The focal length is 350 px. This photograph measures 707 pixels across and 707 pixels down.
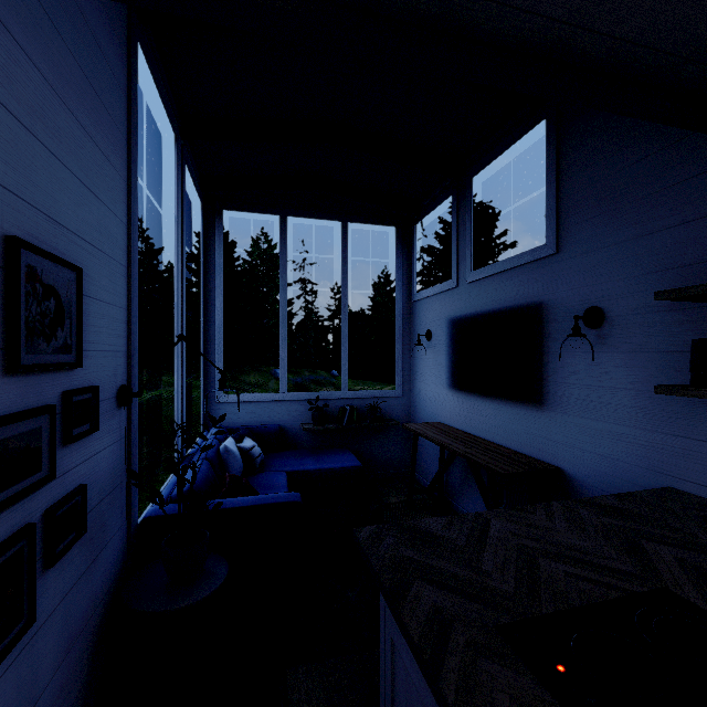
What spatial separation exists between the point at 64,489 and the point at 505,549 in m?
1.60

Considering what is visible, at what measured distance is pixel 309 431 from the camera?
472 centimetres

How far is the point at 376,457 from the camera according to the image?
4961mm

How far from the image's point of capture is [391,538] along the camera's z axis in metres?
1.35

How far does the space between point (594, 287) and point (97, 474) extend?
295 centimetres

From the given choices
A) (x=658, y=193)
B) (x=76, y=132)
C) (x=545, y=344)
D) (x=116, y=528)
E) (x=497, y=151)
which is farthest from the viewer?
(x=497, y=151)

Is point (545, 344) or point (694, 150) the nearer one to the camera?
point (694, 150)

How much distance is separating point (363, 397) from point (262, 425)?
1401 millimetres

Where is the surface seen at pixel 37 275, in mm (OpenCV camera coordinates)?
(-973, -239, 1087)

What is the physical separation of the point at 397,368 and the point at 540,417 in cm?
244

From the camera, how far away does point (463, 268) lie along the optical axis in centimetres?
379

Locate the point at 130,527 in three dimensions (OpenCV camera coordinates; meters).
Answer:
(-1.18, 0.93, 1.88)

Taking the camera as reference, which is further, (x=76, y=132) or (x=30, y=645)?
(x=76, y=132)

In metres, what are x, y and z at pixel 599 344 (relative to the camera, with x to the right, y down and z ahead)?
(1.58, -0.06, 2.28)

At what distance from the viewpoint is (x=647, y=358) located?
1.99m

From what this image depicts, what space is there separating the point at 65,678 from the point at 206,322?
11.7 feet

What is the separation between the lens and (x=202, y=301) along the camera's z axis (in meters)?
4.25

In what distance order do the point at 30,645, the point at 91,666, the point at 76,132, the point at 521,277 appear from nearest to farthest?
the point at 30,645 < the point at 76,132 < the point at 91,666 < the point at 521,277

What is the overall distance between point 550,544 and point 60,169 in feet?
7.29

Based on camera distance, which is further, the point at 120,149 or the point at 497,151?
the point at 497,151

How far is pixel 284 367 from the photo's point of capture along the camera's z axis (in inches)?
182

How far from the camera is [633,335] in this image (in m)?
2.07

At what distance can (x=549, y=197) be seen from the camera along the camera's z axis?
264 centimetres
